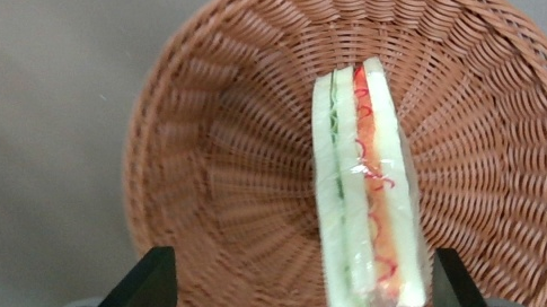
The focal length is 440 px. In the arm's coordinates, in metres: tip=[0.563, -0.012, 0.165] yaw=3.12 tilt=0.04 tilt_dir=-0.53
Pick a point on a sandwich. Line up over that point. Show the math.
Sandwich: pixel (365, 205)
Going straight down, the gripper lands at: (320, 194)
Gap right in the picture: about 0.023 m
Gap up in the picture: about -0.003 m
Picture right, in the arm's axes = (cos(yaw), sin(yaw)) = (cos(3.12), sin(3.12)) = (-1.000, 0.022)
Picture up, in the arm's axes = (-sin(yaw), cos(yaw)) = (-0.022, -1.000)
Move = gap right * picture right + gap up * picture up = 0.023 * (-1.000, 0.022) + (-0.003) * (-0.022, -1.000) = (-0.023, 0.004) m
Goal = tip + move = (0.563, -0.012) + (-0.023, 0.004) = (0.540, -0.008) m
Length of the move = sqrt((-0.023)^2 + 0.004^2) = 0.023 m
Lined up before the move (within 0.02 m)? 0.023 >= 0.02, so no
